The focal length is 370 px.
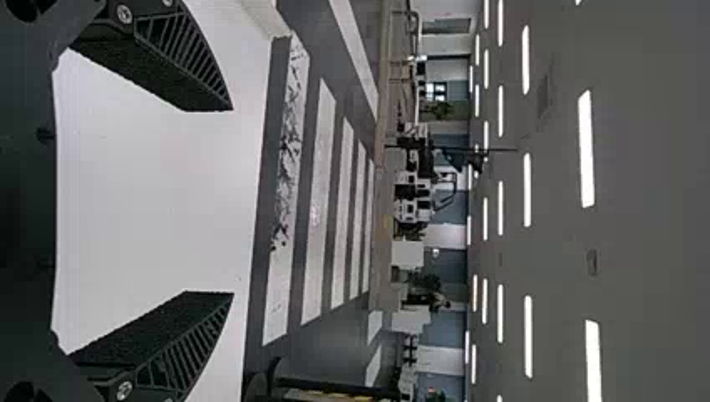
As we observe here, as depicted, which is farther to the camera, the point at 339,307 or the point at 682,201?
the point at 339,307

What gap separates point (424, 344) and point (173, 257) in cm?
1491.8

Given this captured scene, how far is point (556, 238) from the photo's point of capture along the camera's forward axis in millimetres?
4784

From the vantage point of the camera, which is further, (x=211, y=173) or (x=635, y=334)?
(x=635, y=334)

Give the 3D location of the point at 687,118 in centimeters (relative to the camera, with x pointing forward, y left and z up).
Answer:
(241.1, -218.2, 54.4)

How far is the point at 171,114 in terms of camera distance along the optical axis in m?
0.434

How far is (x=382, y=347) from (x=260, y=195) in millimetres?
7231

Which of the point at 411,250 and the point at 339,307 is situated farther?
the point at 411,250

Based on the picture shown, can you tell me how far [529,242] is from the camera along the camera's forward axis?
19.797 ft

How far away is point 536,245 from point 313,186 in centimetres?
405.9

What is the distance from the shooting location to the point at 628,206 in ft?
10.046

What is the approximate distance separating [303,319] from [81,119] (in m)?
3.059

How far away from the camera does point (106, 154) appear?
0.349m

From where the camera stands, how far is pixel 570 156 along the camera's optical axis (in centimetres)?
445.6

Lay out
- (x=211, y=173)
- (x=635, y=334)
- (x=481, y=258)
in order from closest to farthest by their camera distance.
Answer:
(x=211, y=173)
(x=635, y=334)
(x=481, y=258)

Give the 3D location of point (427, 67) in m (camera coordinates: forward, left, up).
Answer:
(14.564, -2.690, 5.285)

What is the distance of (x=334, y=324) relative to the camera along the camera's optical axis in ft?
13.635

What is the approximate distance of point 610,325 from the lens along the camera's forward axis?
3.306 metres

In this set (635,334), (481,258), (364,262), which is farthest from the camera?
(481,258)

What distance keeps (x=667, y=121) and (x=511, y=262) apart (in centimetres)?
516.4

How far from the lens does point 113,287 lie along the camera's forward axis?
358 millimetres

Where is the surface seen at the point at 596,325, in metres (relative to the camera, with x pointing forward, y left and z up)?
(3.541, -2.319, -1.242)

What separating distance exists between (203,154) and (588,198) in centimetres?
421.9
